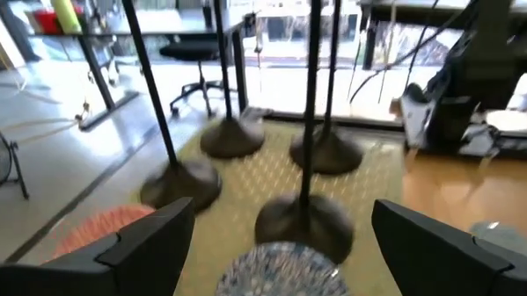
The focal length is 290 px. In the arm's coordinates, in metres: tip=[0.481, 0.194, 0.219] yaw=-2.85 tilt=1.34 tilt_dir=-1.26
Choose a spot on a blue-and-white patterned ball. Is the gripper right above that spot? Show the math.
Blue-and-white patterned ball: pixel (281, 281)
Going straight down, the gripper lands at: (283, 277)
Gap right in the image ≈ -0.001 m
Gap up in the image ≈ -0.003 m
Image right, in the arm's axes = (cos(yaw), sin(yaw)) = (cos(-2.85), sin(-2.85)) = (-0.958, -0.287)
Image up, in the arm's axes = (-sin(yaw), cos(yaw)) = (0.287, -0.958)
Move = gap right × image right + gap up × image up = -0.001 × (-0.958, -0.287) + (-0.003) × (0.287, -0.958) = (0.000, 0.003) m
Goal = tip + move = (0.481, 0.194) + (0.000, 0.003) = (0.481, 0.197) m
Distance to move = √(0.000² + 0.003²) = 0.003 m
Lined up (within 0.02 m)? 0.003 < 0.02, so yes
